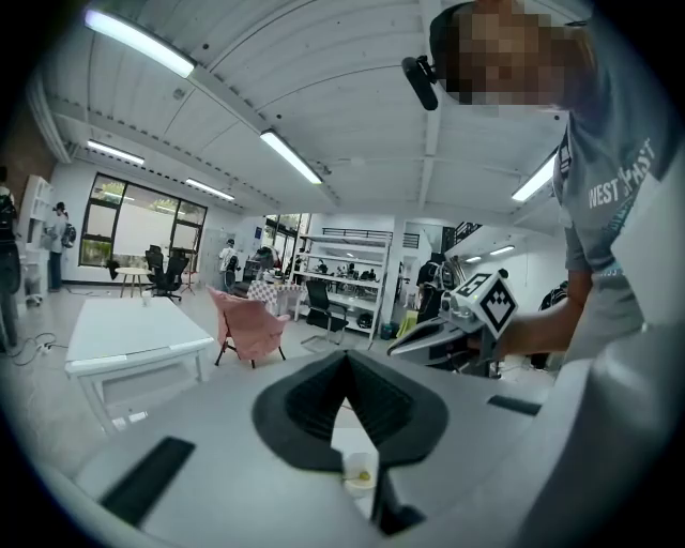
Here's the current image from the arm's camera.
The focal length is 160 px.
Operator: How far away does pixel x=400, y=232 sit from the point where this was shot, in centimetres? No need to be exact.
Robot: 307 cm
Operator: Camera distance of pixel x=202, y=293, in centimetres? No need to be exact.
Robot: 330 cm
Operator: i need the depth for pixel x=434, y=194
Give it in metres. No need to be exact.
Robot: 2.54 m
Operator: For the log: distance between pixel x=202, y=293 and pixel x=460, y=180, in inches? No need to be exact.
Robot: 229 in
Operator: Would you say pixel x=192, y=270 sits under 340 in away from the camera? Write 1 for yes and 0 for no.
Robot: 1
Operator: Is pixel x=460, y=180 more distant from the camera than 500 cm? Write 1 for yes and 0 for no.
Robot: 0
